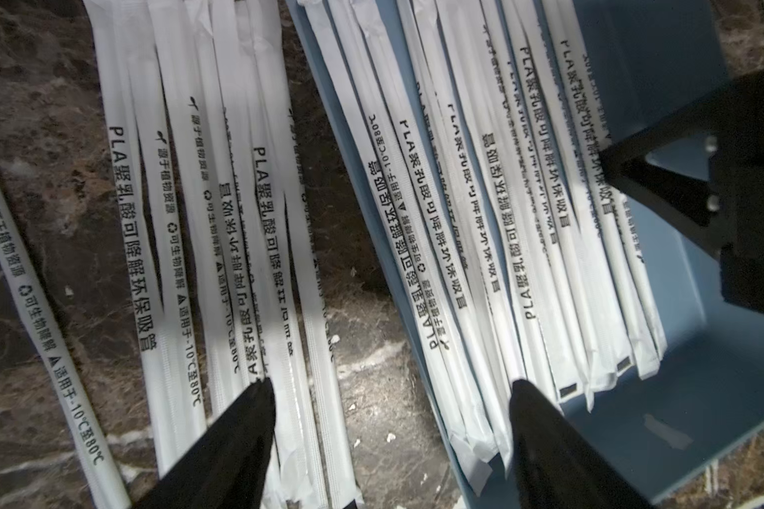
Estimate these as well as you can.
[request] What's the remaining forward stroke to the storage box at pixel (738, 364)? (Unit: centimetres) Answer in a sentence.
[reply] The gripper's remaining advance to be level with the storage box at pixel (738, 364) is 6.0 cm.
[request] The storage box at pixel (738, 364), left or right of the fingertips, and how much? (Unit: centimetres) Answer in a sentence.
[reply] To line the gripper up with the storage box at pixel (738, 364), it needs to move 18.9 cm to the right.
